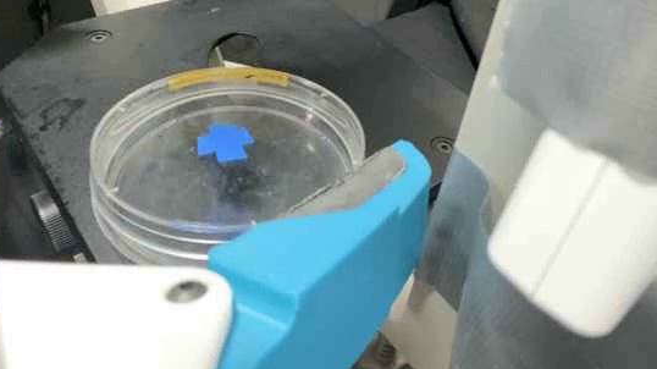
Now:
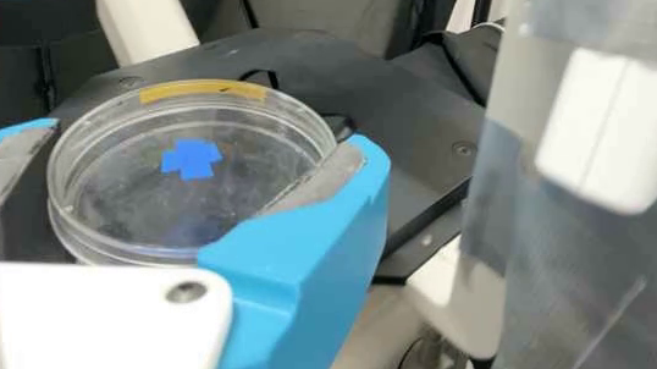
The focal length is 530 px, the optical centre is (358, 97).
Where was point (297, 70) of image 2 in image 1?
[281, 37]
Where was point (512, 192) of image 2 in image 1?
[474, 232]
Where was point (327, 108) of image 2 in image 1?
hidden
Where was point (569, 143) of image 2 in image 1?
[525, 241]
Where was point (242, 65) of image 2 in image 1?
[222, 26]
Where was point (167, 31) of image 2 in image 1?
out of view
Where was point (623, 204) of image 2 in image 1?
[580, 325]
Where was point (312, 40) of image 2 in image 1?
[301, 4]
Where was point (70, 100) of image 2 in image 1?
[31, 53]
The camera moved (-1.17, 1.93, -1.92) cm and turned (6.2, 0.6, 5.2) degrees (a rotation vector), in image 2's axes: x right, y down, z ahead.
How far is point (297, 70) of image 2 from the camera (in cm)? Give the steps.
In image 1: (281, 37)
Lens distortion: small
Corrected for the turn = (281, 37) rotated by (-6.2, -0.6, -5.2) degrees = (273, 102)
Shift in y = 102 − 70 = 32 px
Pixels from centre = 102 − 97 = 5 px
Depth = (focal length × move down − pixels from centre × move ahead) / shift = (530 × 1.93 − 5 × (-1.92)) / 32 = (1022.9 − (-9.6)) / 32 = 1032.5 / 32 = 32.3 cm
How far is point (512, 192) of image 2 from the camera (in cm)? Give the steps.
In image 1: (474, 232)
Lens distortion: small
Corrected for the turn = (474, 232) rotated by (-6.2, -0.6, -5.2) degrees = (487, 283)
Shift in y = 283 − 192 = 91 px
Pixels from centre = 283 − 97 = 186 px
Depth = (focal length × move down − pixels from centre × move ahead) / shift = (530 × 1.93 − 186 × (-1.92)) / 91 = (1022.9 − (-357.12)) / 91 = 1380.02 / 91 = 15.2 cm
